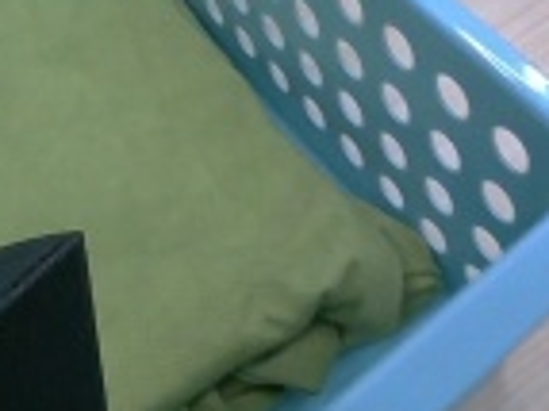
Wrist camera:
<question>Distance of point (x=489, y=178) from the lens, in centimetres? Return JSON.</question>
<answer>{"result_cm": 15}</answer>
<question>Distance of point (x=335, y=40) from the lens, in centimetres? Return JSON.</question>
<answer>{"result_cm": 17}</answer>
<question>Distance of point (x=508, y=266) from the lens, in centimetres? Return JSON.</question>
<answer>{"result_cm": 11}</answer>
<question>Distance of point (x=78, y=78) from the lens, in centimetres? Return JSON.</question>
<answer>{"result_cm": 22}</answer>
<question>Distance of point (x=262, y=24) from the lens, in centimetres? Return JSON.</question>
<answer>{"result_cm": 20}</answer>
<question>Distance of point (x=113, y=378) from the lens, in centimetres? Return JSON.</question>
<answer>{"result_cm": 17}</answer>
